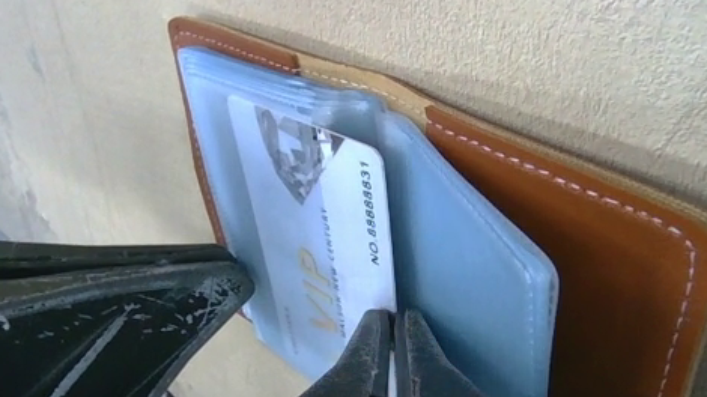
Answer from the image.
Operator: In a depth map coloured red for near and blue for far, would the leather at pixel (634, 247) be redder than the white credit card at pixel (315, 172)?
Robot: yes
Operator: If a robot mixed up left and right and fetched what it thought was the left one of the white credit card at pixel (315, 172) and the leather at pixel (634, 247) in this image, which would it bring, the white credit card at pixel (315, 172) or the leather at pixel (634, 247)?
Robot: the leather
